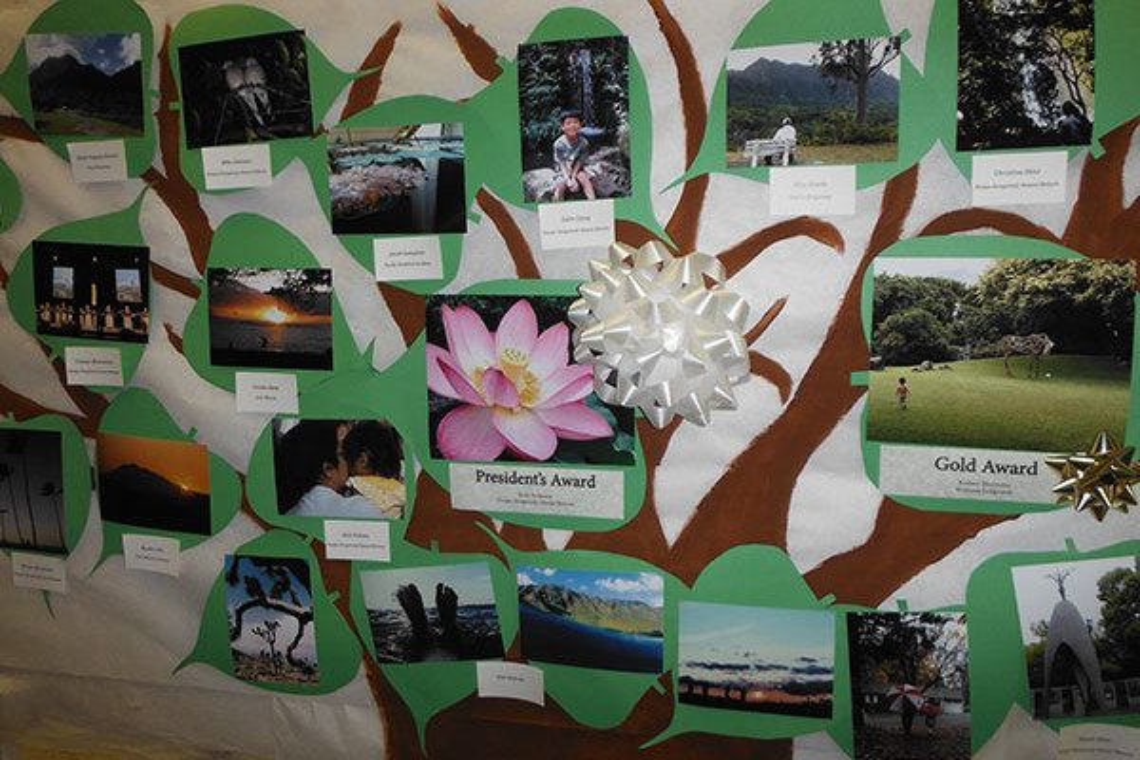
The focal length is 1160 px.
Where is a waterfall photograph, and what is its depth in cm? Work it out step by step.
Location: (574, 118)
Opposite edges: (572, 198), (576, 40)
Size in the image = √((576 - 572)² + (198 - 40)²) = 158 px
Actual size ≈ 17.2 cm
Distance = focal length × actual size / size in the image = 1160 × 17.2 / 158 = 126.3 cm
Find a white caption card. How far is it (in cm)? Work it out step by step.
Location: (966, 474)
Opposite edges: (880, 468), (1055, 479)
Size in the image = √((1055 - 880)² + (479 - 468)²) = 175 px
Actual size ≈ 18.6 cm
Distance = focal length × actual size / size in the image = 1160 × 18.6 / 175 = 123.3 cm
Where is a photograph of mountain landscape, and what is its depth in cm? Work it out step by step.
Location: (814, 103)
Opposite edges: (728, 113), (897, 92)
Size in the image = √((897 - 728)² + (113 - 92)²) = 170 px
Actual size ≈ 17.9 cm
Distance = focal length × actual size / size in the image = 1160 × 17.9 / 170 = 122.1 cm
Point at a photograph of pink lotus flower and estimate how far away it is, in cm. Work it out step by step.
Location: (515, 386)
Opposite edges: (428, 323), (631, 462)
Size in the image = √((631 - 428)² + (462 - 323)²) = 246 px
Actual size ≈ 27.9 cm
Distance = focal length × actual size / size in the image = 1160 × 27.9 / 246 = 131.6 cm
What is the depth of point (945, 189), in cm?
120.7
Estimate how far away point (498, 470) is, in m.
1.340
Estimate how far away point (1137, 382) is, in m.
1.195
